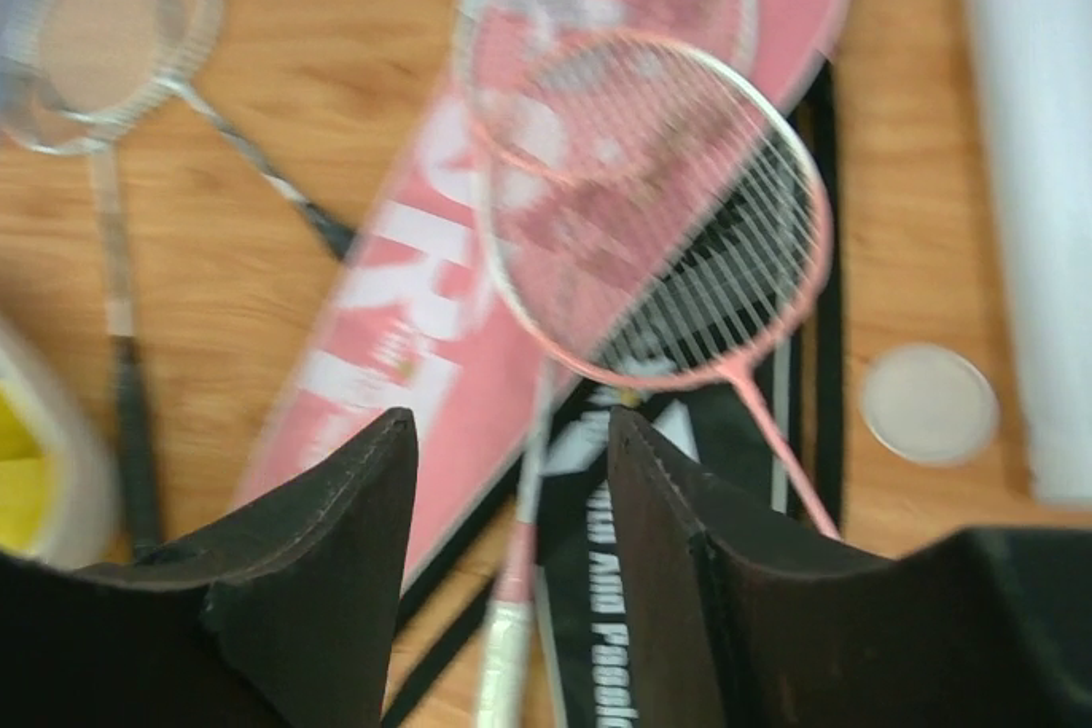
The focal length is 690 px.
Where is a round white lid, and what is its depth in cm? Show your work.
Location: (928, 400)
Opposite edges: (930, 344), (930, 464)
Size in pixels = 464 - 344 = 120 px
Actual size ≈ 6.8 cm
Depth = focal length · actual size / size in pixels = 690 · 6.8 / 120 = 39.1 cm
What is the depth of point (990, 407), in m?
0.374
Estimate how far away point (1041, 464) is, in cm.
32.8
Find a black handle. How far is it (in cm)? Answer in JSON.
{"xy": [137, 469], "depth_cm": 50.0}
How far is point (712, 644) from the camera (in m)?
0.068
